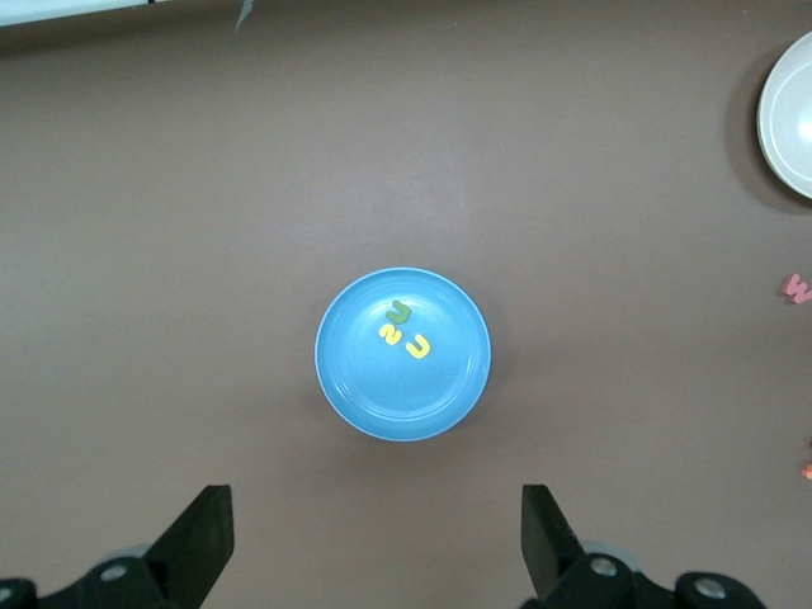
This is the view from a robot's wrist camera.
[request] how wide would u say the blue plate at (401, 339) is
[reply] The blue plate at (401, 339) measures 0.197 m across.
